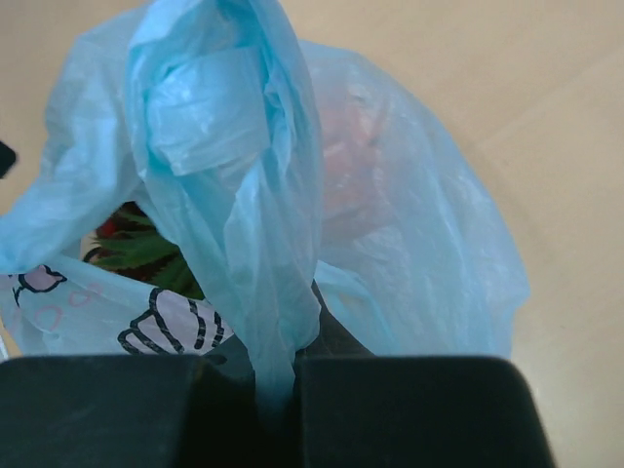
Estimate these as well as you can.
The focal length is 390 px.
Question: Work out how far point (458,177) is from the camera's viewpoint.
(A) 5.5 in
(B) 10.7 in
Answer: B

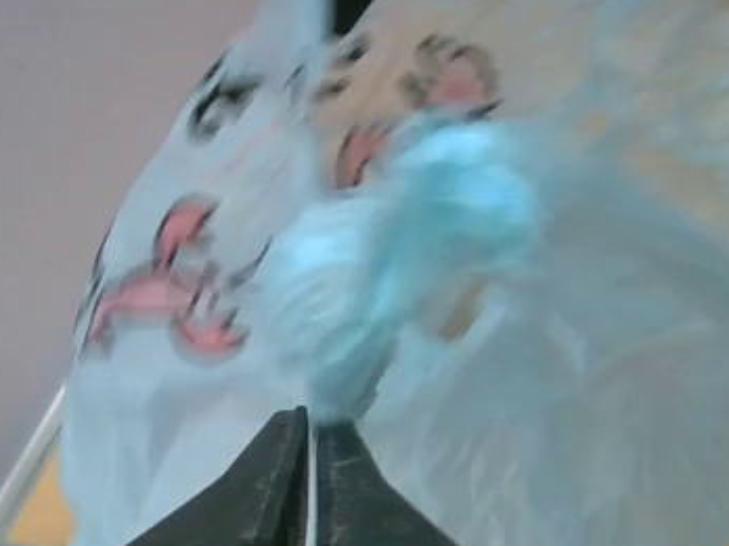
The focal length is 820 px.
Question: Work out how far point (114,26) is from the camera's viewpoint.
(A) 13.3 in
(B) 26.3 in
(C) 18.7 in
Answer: B

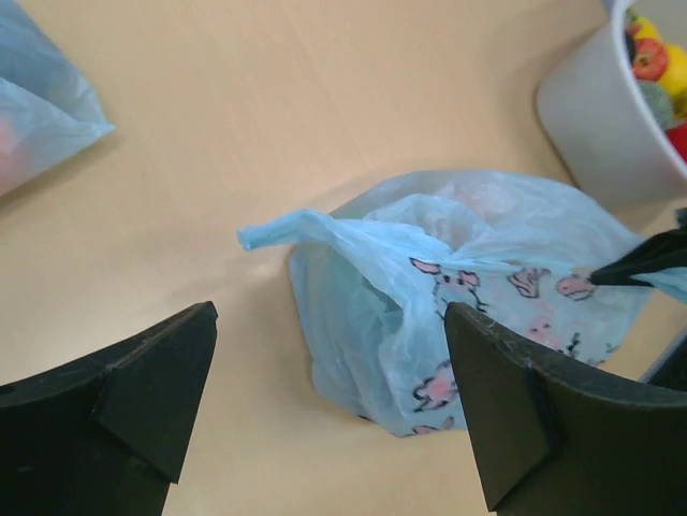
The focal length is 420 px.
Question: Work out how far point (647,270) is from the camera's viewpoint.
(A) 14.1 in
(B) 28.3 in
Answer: A

